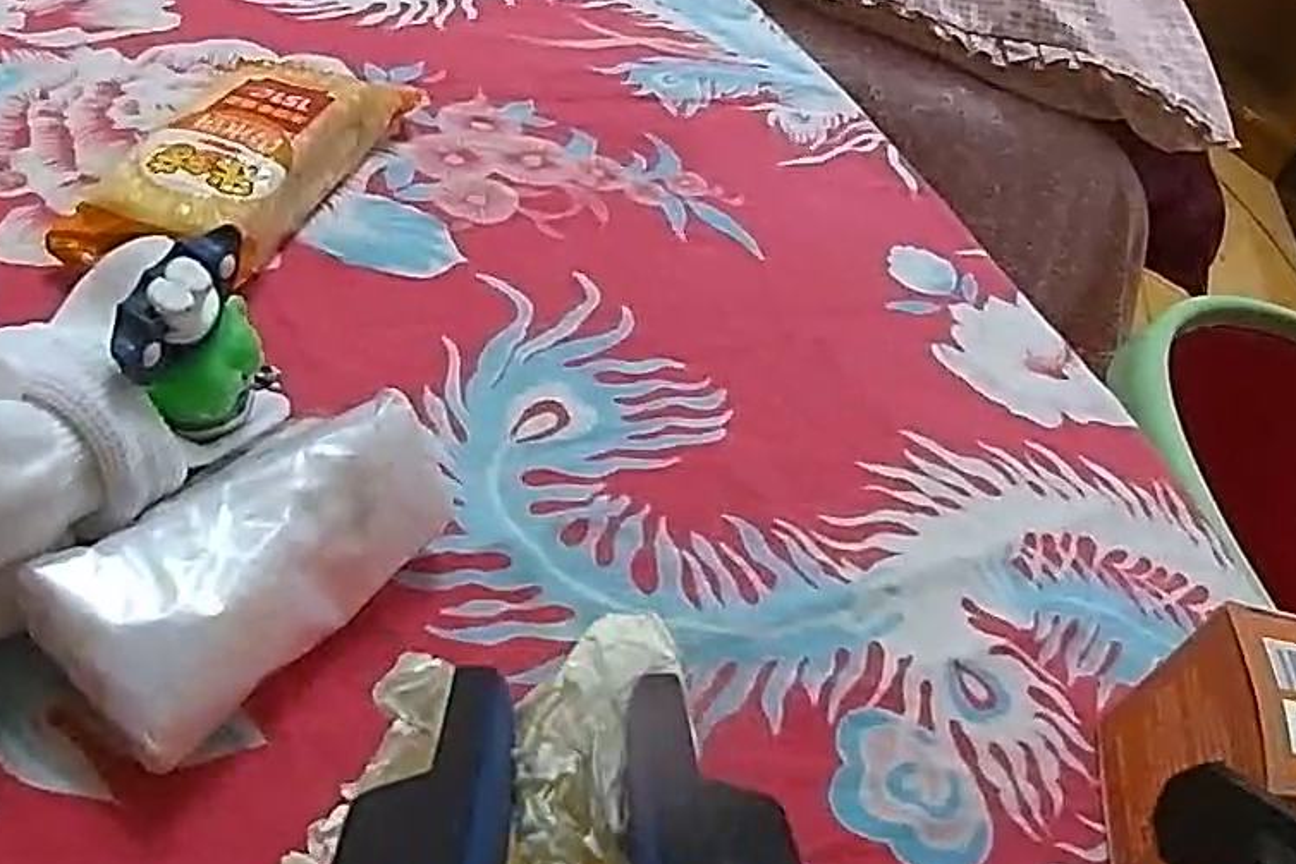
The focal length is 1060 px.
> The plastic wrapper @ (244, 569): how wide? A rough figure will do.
About 3cm
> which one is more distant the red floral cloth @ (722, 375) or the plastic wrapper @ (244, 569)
The red floral cloth
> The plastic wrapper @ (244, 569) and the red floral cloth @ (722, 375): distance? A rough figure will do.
About 13cm
